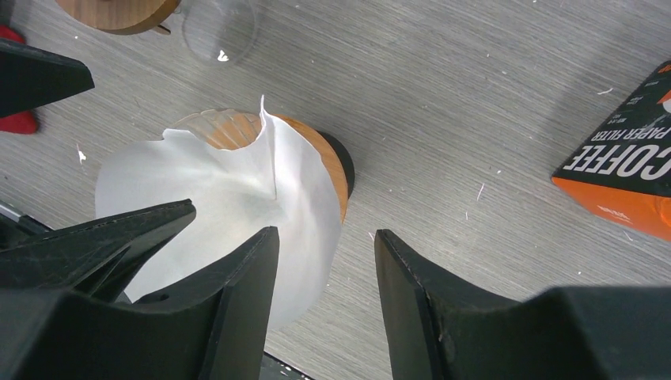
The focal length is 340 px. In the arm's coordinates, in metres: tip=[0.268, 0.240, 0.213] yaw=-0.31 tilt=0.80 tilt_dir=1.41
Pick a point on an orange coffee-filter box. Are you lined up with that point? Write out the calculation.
Orange coffee-filter box: at (613, 174)
Going straight down, the gripper lands at: (356, 195)
Offset right in the picture ≈ 0.190 m
Offset up in the picture ≈ 0.024 m
Picture right, in the arm's axes = (cos(yaw), sin(yaw)) = (cos(-0.31), sin(-0.31)) = (0.952, -0.305)
Picture up, in the arm's axes = (-sin(yaw), cos(yaw)) = (0.305, 0.952)
Move = offset right × picture right + offset up × picture up = 0.190 × (0.952, -0.305) + 0.024 × (0.305, 0.952) = (0.188, -0.035) m
Goal = tip + move = (0.268, 0.240) + (0.188, -0.035) = (0.456, 0.205) m
Length of the move = √(0.188² + (-0.035)²) = 0.191 m
Lined up (within 0.02 m)? 0.191 ≥ 0.02, so no
